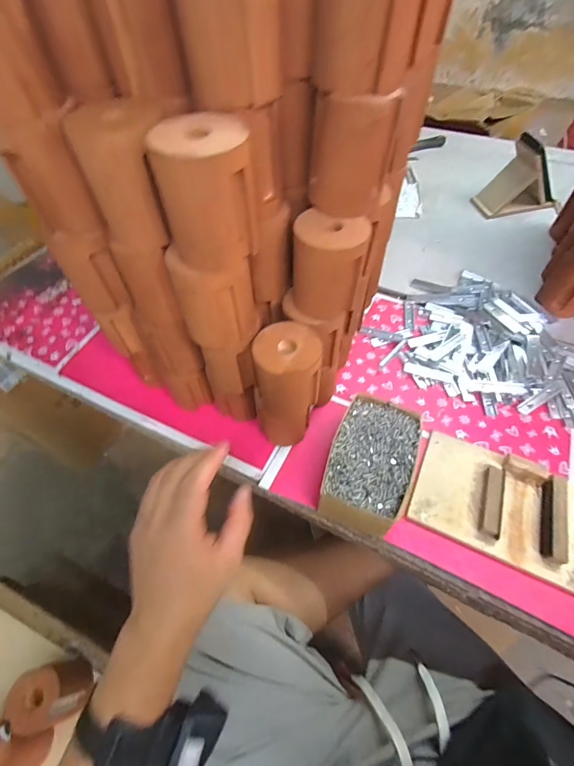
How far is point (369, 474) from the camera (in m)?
0.486
